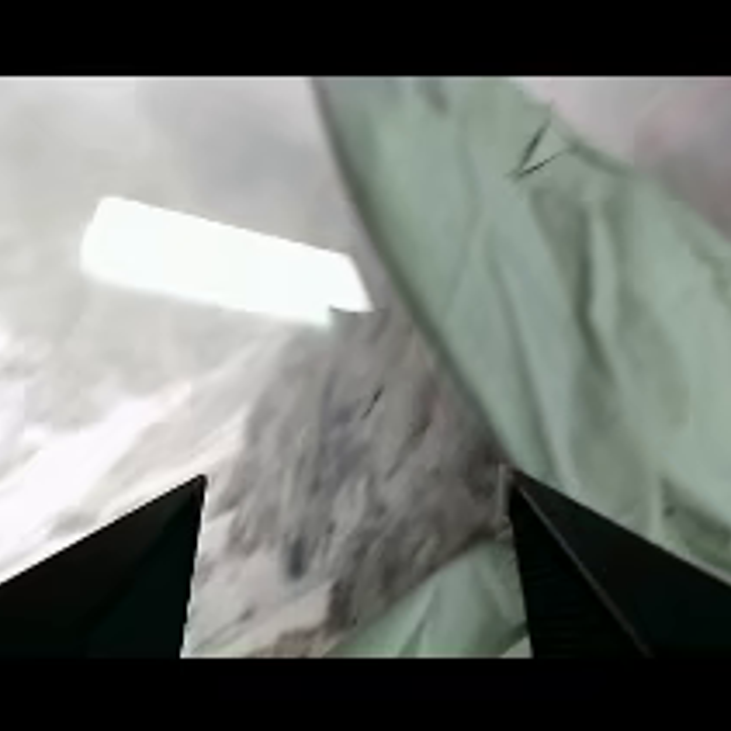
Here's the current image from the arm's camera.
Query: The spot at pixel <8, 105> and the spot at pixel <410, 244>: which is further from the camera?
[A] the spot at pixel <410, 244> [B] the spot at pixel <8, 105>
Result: [A]
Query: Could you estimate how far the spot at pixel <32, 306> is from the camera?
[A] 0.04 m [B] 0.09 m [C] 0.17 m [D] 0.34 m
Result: [D]
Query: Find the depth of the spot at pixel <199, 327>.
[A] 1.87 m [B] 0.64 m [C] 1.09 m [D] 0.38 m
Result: [D]
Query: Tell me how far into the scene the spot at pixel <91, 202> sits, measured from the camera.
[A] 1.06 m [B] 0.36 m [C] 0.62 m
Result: [B]
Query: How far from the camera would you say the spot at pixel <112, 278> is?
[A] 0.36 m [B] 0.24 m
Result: [A]
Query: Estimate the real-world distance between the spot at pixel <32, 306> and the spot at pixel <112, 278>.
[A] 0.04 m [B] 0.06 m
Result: [A]
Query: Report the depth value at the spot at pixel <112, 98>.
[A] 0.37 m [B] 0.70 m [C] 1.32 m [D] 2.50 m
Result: [A]
